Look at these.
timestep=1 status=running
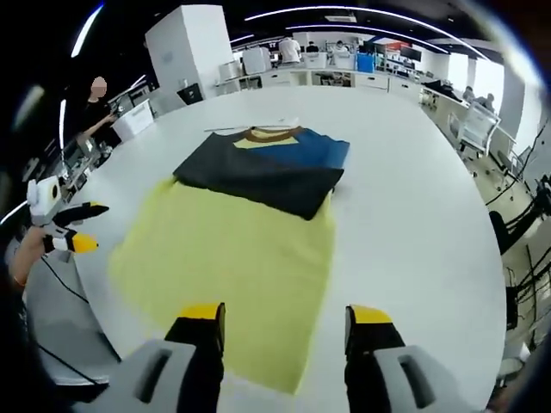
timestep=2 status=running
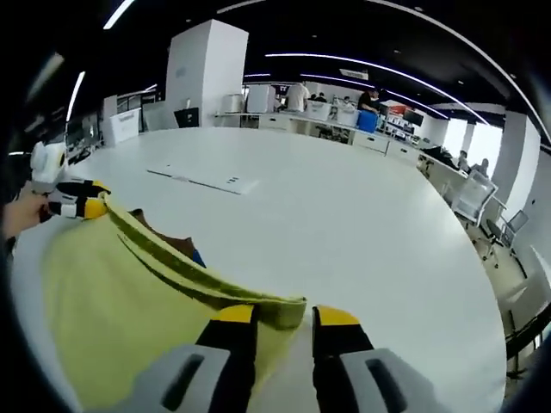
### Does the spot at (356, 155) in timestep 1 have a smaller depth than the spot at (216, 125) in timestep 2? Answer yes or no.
yes

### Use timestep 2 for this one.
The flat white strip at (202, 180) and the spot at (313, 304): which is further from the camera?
the flat white strip at (202, 180)

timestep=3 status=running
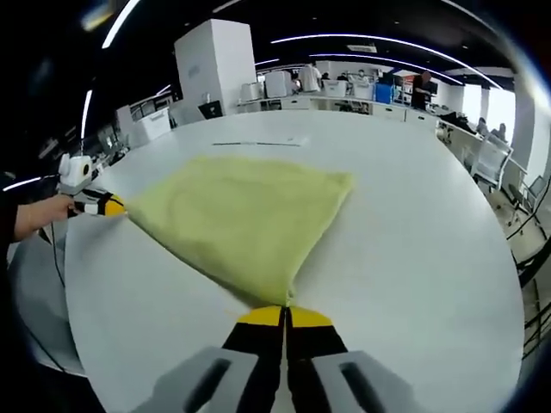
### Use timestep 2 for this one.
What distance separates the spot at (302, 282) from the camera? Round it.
about 6 inches

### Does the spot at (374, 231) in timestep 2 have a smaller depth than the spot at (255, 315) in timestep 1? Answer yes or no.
no

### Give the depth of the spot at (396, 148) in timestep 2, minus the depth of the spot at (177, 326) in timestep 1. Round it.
60 inches

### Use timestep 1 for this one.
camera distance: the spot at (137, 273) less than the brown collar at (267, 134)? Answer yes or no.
yes

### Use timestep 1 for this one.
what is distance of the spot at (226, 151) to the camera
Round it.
about 14 inches

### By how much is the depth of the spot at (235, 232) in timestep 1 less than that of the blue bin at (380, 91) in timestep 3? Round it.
50 inches

